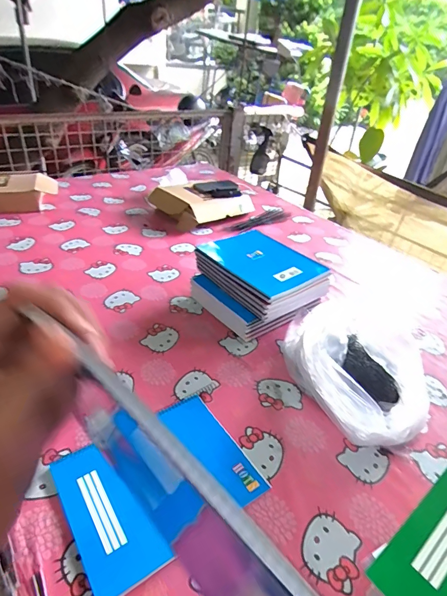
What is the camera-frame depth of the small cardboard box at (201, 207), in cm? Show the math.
Opposite edges: (156, 208), (250, 197)
Actual span across the line of sight ≈ 33.7 cm
Span in pixels = √((250 - 156)² + (208 - 197)²) = 95 px
Focal length ≈ 370 px
Distance from the camera = focal length · actual span / span in pixels = 370 · 33.7 / 95 = 131.3 cm
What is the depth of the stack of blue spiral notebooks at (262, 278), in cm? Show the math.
Opposite edges: (215, 316), (331, 273)
Actual span across the line of sight ≈ 29.7 cm
Span in pixels = √((331 - 215)² + (316 - 273)²) = 124 px
Distance from the camera = focal length · actual span / span in pixels = 370 · 29.7 / 124 = 88.6 cm
